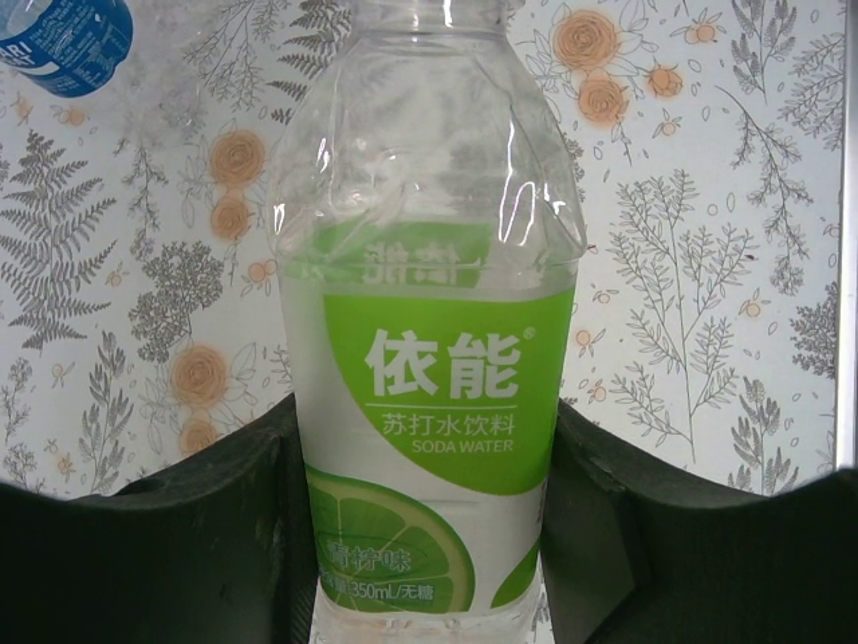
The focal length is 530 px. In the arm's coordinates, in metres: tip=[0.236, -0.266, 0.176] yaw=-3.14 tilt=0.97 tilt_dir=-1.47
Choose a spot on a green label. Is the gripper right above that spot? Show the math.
Green label: at (429, 269)
Going straight down, the gripper lands at: (428, 389)
Gap right in the picture: about 0.011 m
Gap up in the picture: about 0.021 m
Picture right, in the arm's axes = (cos(yaw), sin(yaw)) = (cos(-3.14), sin(-3.14)) = (-1.000, -0.002)
Picture up, in the arm's axes = (-sin(yaw), cos(yaw)) = (0.002, -1.000)
Move = gap right * picture right + gap up * picture up = 0.011 * (-1.000, -0.002) + 0.021 * (0.002, -1.000) = (-0.011, -0.021) m
Goal = tip + move = (0.236, -0.266) + (-0.011, -0.021) = (0.225, -0.287) m
Length of the move = sqrt((-0.011)^2 + (-0.021)^2) = 0.024 m
Lined up (within 0.02 m)? 0.024 >= 0.02, so no
